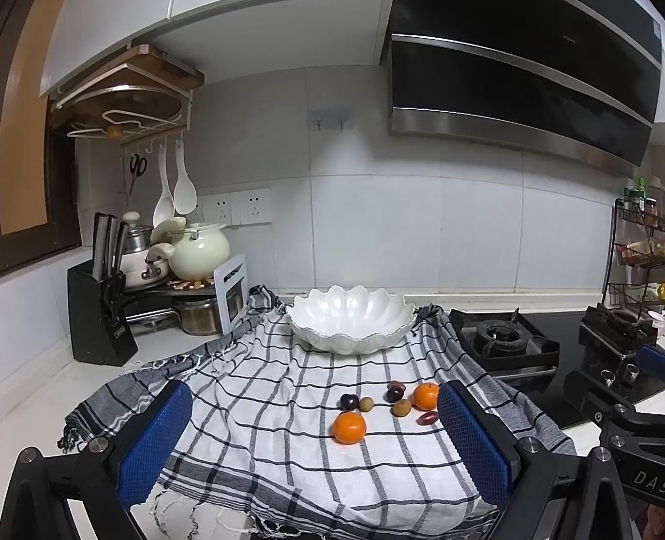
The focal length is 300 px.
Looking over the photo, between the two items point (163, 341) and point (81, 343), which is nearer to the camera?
point (81, 343)

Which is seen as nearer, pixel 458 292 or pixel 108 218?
pixel 108 218

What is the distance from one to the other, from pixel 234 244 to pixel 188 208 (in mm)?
175

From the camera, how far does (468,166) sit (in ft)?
2.305

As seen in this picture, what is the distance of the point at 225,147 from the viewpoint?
2.372ft

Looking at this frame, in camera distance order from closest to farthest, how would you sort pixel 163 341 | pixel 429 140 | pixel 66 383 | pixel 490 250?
pixel 66 383
pixel 163 341
pixel 429 140
pixel 490 250

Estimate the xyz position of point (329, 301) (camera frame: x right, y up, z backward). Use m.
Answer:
(-0.007, -0.081, -0.757)

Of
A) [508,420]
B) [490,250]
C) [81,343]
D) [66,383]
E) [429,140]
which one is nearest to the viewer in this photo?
[508,420]

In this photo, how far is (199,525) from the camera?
0.682ft

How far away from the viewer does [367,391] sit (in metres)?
0.465

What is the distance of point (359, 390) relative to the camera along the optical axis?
0.471 metres

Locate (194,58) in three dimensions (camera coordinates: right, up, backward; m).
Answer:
(-0.288, 0.474, -0.477)

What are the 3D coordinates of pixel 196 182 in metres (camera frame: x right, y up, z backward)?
(-0.377, 0.254, -0.751)

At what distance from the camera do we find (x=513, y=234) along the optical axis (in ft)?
2.425

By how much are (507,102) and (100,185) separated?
41.64 inches

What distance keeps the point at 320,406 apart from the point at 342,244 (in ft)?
1.483

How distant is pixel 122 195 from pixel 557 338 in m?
1.226

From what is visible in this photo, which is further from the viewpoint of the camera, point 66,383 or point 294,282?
point 294,282

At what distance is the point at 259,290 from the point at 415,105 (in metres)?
0.599

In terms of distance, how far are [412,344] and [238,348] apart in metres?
0.375

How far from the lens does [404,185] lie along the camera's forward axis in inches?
28.74

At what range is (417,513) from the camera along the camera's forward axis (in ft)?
0.789

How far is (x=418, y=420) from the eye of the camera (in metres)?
0.382
